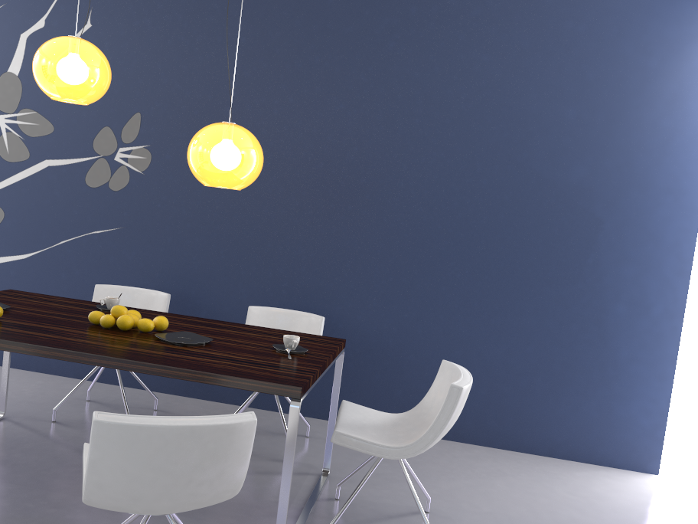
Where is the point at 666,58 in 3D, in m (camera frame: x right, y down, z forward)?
(2.03, -1.30, 4.34)

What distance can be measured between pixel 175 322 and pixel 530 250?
236 cm

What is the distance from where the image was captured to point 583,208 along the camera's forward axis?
4.47m

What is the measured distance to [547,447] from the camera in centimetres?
459

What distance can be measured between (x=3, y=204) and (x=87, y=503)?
360 centimetres

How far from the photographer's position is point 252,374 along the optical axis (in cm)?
277

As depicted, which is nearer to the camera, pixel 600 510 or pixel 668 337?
pixel 600 510

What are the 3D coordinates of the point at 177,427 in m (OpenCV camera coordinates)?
(-0.52, 0.50, 2.04)

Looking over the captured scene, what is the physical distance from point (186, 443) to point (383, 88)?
3.18 meters

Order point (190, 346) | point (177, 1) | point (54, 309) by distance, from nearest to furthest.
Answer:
point (190, 346) < point (54, 309) < point (177, 1)

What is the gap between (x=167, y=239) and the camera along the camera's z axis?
4.92 metres

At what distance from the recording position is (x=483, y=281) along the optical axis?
4597 mm

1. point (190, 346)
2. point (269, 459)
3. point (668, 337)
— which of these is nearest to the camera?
point (190, 346)

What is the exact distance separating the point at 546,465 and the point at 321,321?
69.2 inches

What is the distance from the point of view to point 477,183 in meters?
4.56

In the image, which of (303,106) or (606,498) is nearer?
(606,498)

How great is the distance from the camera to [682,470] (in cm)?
465

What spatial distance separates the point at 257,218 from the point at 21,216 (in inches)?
71.5

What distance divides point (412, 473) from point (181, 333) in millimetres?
1331

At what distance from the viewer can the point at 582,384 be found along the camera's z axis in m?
4.54

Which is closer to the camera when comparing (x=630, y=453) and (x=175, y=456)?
(x=175, y=456)

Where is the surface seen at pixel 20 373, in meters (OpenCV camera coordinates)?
(-2.44, 0.83, 5.05)

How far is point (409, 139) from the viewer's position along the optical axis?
462cm
